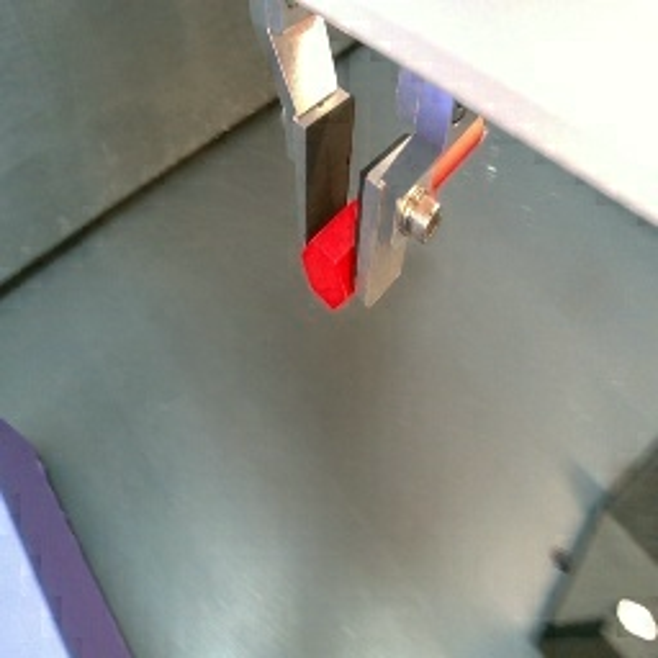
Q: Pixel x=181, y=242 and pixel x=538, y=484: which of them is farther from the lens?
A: pixel x=181, y=242
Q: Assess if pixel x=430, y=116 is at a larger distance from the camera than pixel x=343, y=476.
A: no
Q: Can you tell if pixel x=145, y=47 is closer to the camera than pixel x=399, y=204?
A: no
